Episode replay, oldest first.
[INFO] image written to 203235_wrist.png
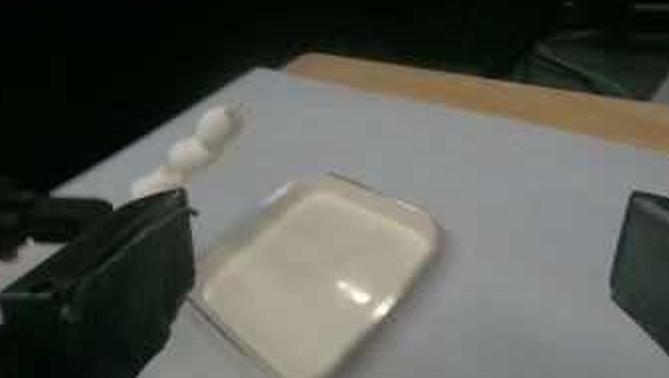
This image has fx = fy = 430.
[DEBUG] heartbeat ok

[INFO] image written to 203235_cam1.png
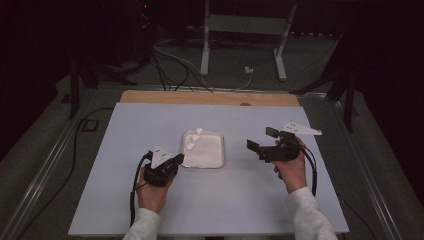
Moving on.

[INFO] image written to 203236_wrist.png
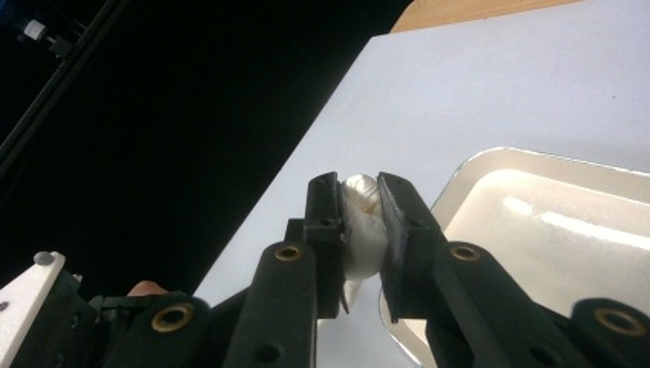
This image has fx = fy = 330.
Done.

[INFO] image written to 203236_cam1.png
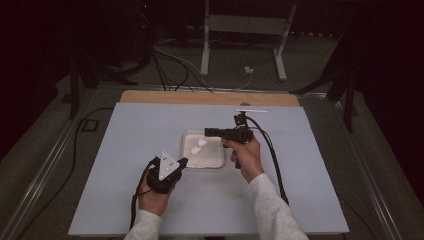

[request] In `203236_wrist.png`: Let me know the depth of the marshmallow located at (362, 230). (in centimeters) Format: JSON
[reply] {"estimate_cm": 9.0}
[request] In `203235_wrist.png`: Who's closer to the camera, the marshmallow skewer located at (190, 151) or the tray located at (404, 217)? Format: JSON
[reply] {"estimate": "marshmallow skewer"}
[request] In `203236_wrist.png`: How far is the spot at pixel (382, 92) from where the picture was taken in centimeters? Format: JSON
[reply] {"estimate_cm": 41.4}
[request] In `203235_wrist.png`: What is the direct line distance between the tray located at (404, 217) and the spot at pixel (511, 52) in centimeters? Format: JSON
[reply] {"estimate_cm": 162.7}
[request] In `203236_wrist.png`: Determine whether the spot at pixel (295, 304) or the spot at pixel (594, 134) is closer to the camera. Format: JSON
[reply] {"estimate": "spot at pixel (295, 304)"}
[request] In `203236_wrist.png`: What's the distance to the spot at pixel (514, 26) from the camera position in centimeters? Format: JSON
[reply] {"estimate_cm": 31.0}
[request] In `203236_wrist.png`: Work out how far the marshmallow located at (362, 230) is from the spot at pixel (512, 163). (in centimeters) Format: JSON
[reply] {"estimate_cm": 18.6}
